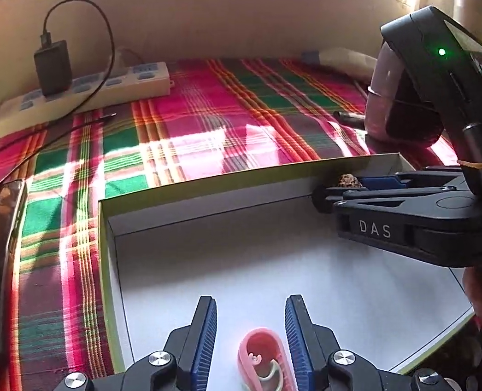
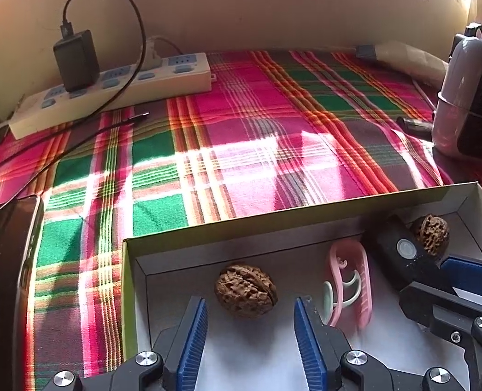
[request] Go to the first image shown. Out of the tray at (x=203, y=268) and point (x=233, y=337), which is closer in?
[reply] point (x=233, y=337)
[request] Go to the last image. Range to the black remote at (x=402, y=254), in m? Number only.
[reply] 0.133
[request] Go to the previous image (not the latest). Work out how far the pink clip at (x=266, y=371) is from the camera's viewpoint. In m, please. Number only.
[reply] 0.118
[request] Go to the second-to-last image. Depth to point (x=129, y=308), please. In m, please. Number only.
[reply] 0.142
